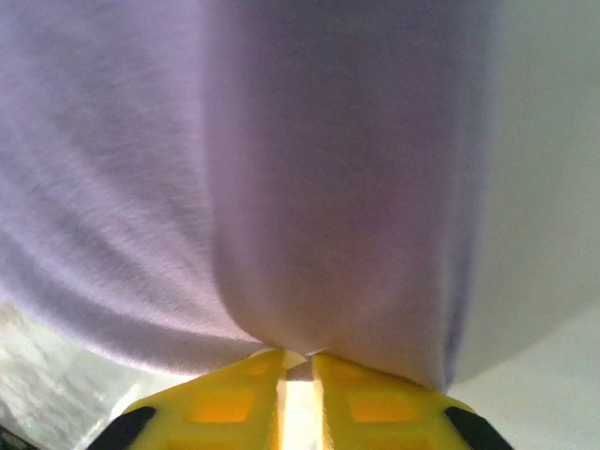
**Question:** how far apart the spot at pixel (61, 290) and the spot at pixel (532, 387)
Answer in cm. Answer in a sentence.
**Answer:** The spot at pixel (532, 387) lies at a distance from the spot at pixel (61, 290) of about 15.3 cm.

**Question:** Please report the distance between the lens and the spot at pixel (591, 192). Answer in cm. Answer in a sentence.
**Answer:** From the viewpoint of this photo, the spot at pixel (591, 192) is 5.0 cm away.

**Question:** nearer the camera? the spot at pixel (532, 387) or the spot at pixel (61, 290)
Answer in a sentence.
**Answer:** In the depth comparison of the spot at pixel (532, 387) and the spot at pixel (61, 290), the closer one is the spot at pixel (532, 387).

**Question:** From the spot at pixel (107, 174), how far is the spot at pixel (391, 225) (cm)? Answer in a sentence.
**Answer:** Going straight from the spot at pixel (107, 174) to the spot at pixel (391, 225) covers 7.6 cm.

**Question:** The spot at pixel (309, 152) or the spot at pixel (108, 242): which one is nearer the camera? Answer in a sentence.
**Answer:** Looking at the spot at pixel (309, 152) and the spot at pixel (108, 242), the camera sits closer to the spot at pixel (309, 152).

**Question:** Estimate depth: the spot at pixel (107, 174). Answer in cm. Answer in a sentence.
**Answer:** Looking through the camera, the spot at pixel (107, 174) is about 9.8 cm away.

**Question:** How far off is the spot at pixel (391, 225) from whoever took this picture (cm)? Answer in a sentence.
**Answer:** In camera coordinates, the spot at pixel (391, 225) has a depth of 6.8 cm.

